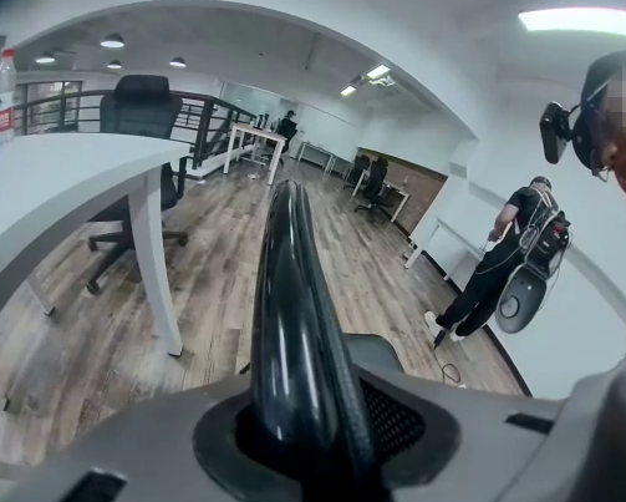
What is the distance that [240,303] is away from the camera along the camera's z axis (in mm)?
983

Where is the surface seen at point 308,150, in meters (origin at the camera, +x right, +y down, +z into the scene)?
(-0.191, -3.518, 6.270)

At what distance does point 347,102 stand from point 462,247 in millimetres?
6020

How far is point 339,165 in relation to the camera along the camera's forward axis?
6.349m

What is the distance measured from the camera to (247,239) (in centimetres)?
151.5

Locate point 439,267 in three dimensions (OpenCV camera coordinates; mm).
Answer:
(2110, 229, 2760)

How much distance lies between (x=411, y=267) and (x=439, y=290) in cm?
49.8

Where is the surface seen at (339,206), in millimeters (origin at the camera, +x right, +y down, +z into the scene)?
(486, -849, 3514)

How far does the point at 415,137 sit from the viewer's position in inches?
159.32

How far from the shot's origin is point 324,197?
3.633m

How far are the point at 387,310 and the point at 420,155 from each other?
4072 millimetres

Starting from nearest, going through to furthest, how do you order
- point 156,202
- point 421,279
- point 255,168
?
point 156,202, point 421,279, point 255,168

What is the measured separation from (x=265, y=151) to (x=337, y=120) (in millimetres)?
2895

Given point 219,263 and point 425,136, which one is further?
point 425,136

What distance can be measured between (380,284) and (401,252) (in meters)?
1.310

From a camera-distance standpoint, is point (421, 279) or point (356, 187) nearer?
point (421, 279)

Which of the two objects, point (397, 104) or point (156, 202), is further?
point (397, 104)

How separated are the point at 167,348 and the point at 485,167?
4.065 meters

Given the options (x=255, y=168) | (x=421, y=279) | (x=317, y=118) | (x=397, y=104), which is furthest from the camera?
(x=317, y=118)

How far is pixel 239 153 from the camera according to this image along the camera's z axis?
391.9cm

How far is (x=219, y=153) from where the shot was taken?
11.085ft

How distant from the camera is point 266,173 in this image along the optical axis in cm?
358.6

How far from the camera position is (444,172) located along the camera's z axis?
121.14 inches
